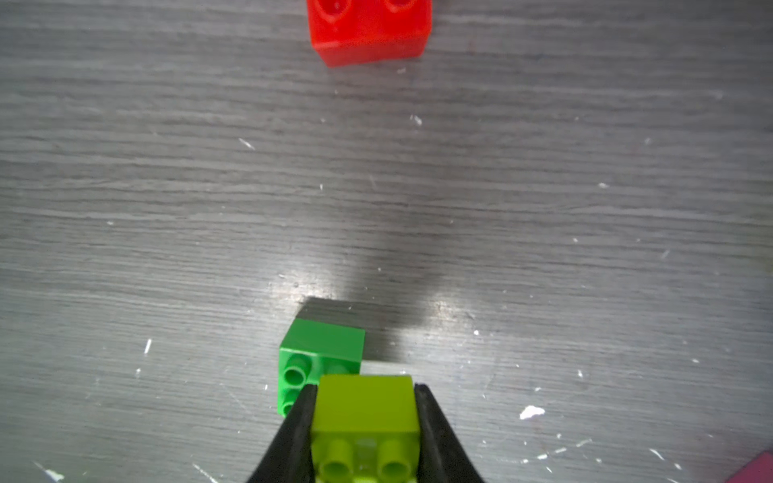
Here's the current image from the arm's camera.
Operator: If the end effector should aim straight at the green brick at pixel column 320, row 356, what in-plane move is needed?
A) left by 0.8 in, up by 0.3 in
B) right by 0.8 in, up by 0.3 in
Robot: A
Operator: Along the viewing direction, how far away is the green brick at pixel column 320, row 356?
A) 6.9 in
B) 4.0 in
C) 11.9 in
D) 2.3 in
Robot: B
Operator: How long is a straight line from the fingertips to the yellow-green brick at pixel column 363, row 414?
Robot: 0.7 in
